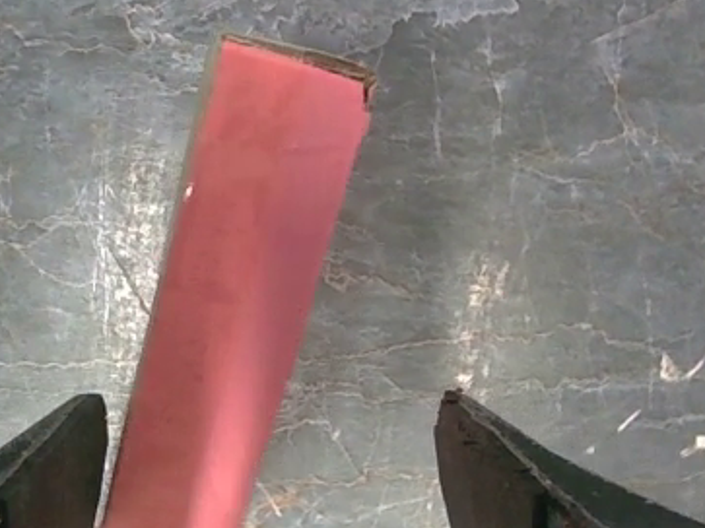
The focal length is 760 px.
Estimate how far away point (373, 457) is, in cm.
21.9
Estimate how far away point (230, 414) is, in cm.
12.8
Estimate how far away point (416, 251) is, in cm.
20.2
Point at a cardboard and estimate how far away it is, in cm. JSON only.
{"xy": [286, 109], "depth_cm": 11.5}
